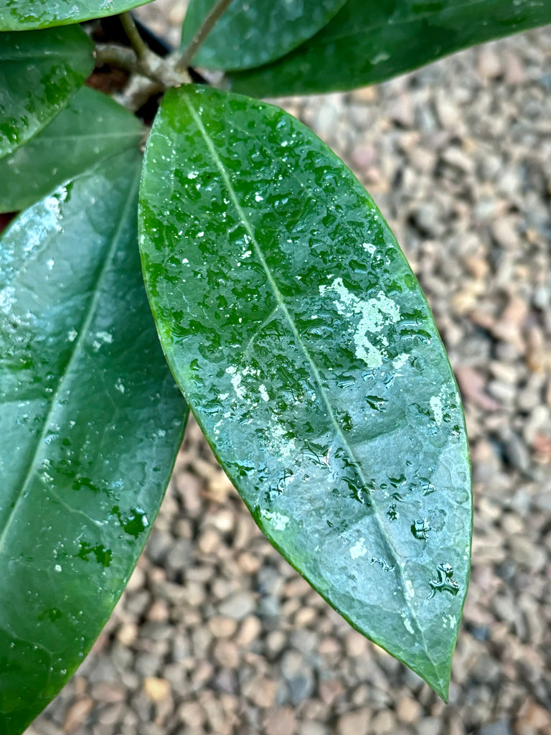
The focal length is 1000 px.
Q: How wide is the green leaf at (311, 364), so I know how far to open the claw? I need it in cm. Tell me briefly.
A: It measures about 5.0cm.
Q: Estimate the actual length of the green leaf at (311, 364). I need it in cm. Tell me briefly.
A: 12.8cm.
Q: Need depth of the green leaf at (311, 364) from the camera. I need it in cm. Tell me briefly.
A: Somewhere near 19.7cm.
